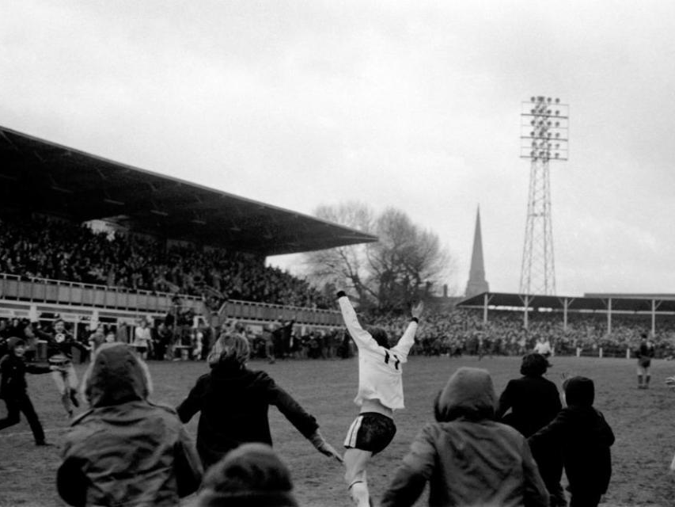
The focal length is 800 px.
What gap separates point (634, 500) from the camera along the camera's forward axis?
27.7 feet

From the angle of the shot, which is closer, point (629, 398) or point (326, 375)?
point (629, 398)

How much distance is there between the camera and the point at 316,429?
5.25 metres

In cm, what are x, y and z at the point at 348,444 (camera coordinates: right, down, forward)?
(10, 166, 697)

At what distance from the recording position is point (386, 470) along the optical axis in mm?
9889

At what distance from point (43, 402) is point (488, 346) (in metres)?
45.1

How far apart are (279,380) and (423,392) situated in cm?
448

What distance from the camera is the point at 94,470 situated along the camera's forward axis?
11.1 feet

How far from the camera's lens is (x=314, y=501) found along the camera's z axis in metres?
8.00

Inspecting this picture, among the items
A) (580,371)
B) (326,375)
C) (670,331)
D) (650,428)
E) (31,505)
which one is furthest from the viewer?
(670,331)

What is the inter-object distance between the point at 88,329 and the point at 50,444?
2195 centimetres

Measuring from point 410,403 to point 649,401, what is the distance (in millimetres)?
6604

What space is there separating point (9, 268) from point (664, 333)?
54.8 metres

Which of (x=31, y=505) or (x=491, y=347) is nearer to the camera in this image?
(x=31, y=505)

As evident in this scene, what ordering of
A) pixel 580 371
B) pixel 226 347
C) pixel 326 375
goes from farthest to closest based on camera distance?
pixel 580 371
pixel 326 375
pixel 226 347

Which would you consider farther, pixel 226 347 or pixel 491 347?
pixel 491 347

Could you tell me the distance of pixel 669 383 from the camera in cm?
771

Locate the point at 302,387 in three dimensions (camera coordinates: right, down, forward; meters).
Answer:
(-0.94, 3.62, 21.55)

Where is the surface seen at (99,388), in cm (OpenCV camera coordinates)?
(-105, 59, 353)

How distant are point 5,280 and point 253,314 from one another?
16.0m

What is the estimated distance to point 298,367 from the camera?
103ft

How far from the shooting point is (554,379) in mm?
27850

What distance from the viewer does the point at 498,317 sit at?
75046 mm
